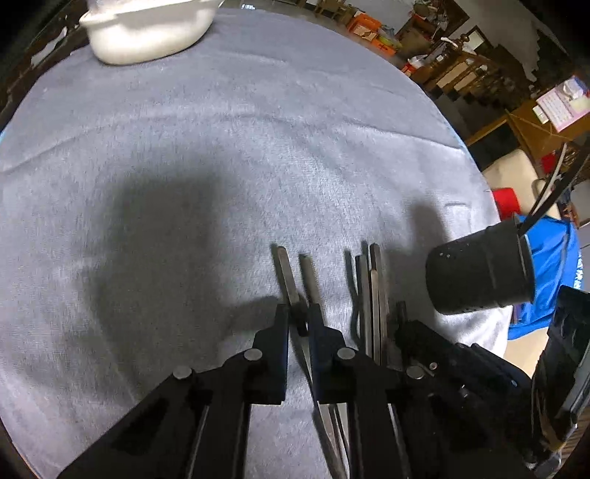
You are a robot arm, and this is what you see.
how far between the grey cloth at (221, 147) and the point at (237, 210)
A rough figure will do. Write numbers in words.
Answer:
Fifty-four millimetres
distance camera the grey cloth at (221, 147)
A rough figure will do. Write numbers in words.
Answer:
One hundred forty-eight millimetres
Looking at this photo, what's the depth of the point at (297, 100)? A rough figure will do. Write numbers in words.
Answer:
One hundred ninety-six millimetres
